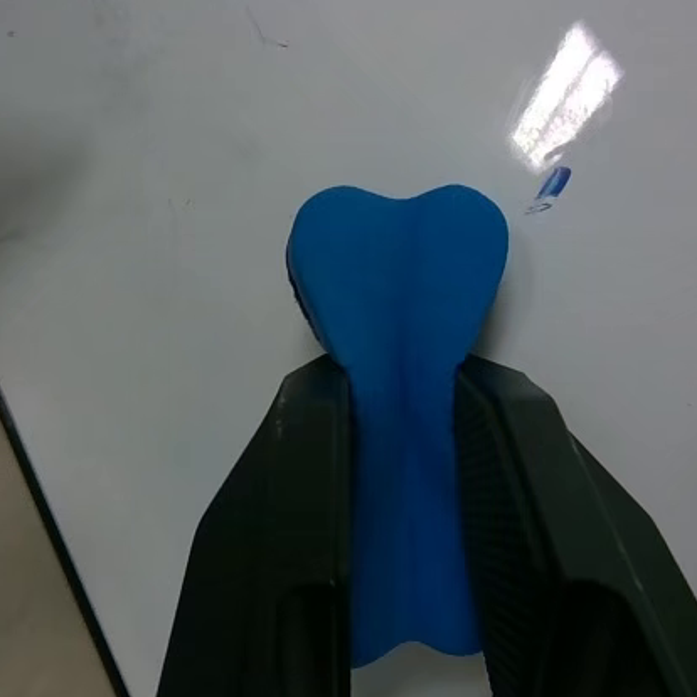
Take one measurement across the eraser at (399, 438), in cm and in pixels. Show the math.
Physical span ≈ 6.3 cm
Edge pixels: (396, 200), (403, 642)
Span in the image = √((403 − 396)² + (642 − 200)²) = 442 px
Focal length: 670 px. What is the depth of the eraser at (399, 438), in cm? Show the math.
Distance from the camera = focal length × physical span ÷ span in the image = 670 × 6.3 ÷ 442 = 9.5 cm
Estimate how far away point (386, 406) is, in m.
0.091
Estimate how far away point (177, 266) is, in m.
0.143
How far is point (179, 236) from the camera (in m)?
0.144
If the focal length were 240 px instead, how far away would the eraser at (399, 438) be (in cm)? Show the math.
Distance from the camera = focal length × physical span ÷ span in the image = 240 × 6.3 ÷ 442 = 3.4 cm
